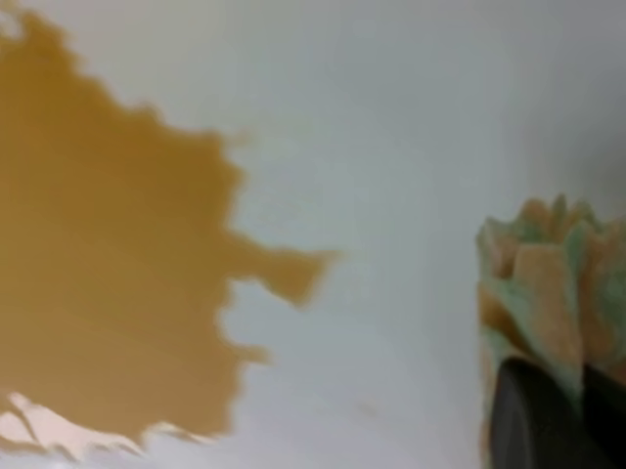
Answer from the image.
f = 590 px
### More than 32 cm between the camera and the point at 467,120? Return a boolean.
False

### How far away does the point at 387,150 sit from the point where this was shot? A rough figure will do.
Roughly 17 cm

### how far away is the point at 471,122 from the camera in this shot
A rough figure will do.
Roughly 17 cm

### dist the point at 471,122 to the point at 400,210? A rough figure will do.
Roughly 3 cm

### Quick check: how far is the point at 424,218 from the point at 446,151? A rough figure will do.
Roughly 2 cm

### The point at 387,150 to the point at 324,128, how far? A rough figure will do.
Roughly 2 cm

### How far into the scene is the point at 400,210, counting from the camera? A rough figure will do.
Roughly 17 cm

### distance from camera to the point at 446,151? A rough figure will do.
Roughly 17 cm

